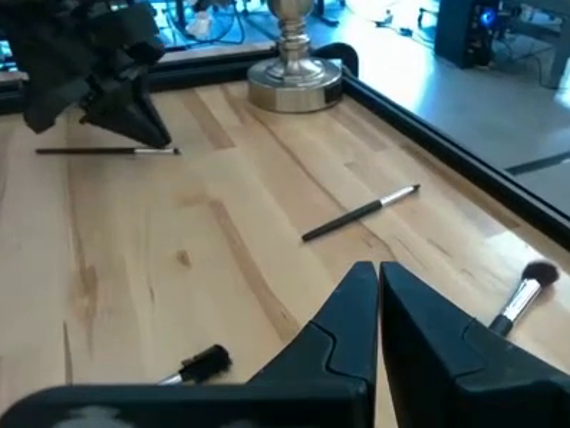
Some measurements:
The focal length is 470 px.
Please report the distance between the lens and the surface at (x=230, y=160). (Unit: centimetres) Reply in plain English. Roughly 49.5 cm.
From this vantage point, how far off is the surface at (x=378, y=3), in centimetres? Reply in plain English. I'd estimate 457.4 cm.
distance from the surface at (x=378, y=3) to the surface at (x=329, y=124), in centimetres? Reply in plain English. About 457.5 cm apart.
